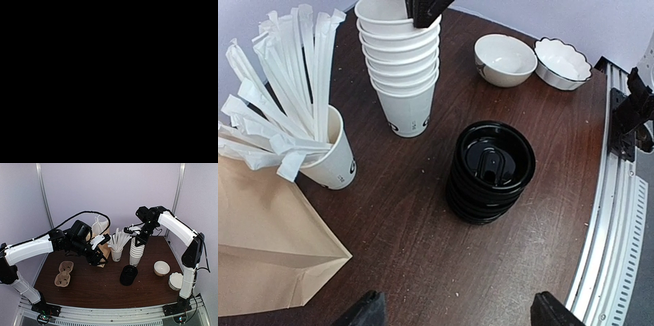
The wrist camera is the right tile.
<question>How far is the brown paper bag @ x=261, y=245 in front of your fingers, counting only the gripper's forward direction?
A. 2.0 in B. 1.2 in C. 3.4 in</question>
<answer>B.</answer>
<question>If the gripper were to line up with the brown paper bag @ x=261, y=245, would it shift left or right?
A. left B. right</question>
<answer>A.</answer>
